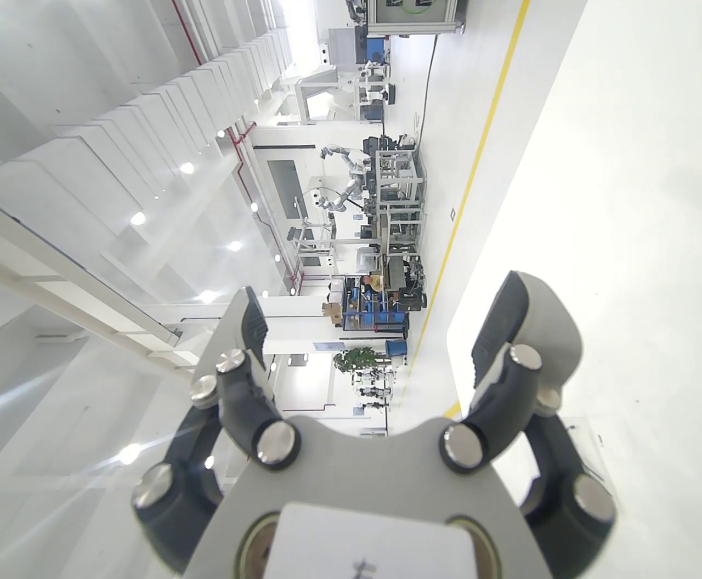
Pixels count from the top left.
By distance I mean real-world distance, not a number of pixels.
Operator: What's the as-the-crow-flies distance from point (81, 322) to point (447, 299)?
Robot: Roughly 5.72 metres in a straight line.
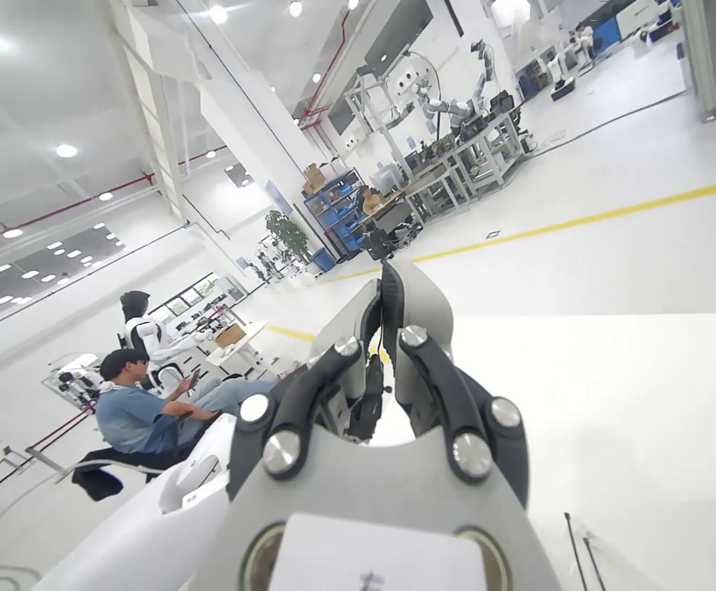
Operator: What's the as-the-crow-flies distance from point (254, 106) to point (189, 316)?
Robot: Roughly 4.81 metres in a straight line.
